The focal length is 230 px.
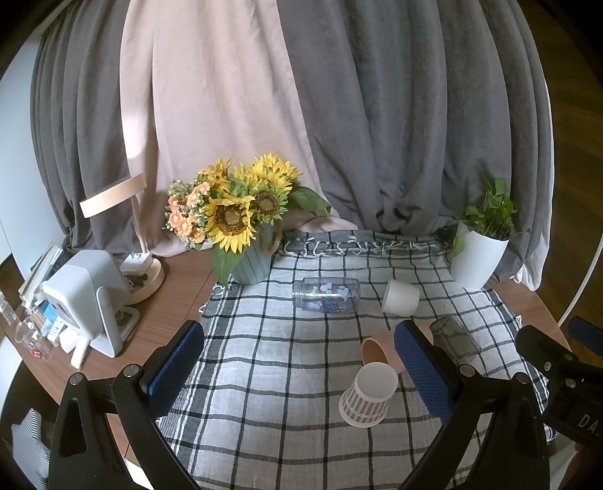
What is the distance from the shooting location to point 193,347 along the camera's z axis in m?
0.091

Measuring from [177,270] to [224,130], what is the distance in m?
0.390

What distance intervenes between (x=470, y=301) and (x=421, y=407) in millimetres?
295

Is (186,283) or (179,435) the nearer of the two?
(179,435)

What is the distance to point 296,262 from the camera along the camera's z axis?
582 mm

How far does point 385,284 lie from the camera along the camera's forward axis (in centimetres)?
49.6

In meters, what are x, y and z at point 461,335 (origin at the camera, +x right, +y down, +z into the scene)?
(0.316, 0.155, 0.351)

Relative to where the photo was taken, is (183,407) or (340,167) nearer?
(183,407)

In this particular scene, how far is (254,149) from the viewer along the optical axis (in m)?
0.503

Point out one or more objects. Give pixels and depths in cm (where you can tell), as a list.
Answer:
- lamp (144, 275): 49.8 cm
- white plant pot (476, 259): 40.3 cm
- clear printed jar (326, 295)
- checked paper cup (368, 396): 21.1 cm
- smoky square cup (455, 339): 34.8 cm
- pink cup (377, 348)

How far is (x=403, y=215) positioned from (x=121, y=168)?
0.842 m

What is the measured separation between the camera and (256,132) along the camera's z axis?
0.473m

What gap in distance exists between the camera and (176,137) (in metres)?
0.438

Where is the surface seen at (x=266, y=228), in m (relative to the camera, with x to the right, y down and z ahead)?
(-0.063, -0.052, 0.444)

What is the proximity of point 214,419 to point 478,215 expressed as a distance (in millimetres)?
588

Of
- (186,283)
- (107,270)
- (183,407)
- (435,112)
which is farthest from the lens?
(186,283)

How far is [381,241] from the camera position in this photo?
0.609 m

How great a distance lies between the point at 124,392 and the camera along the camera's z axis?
2.01 inches
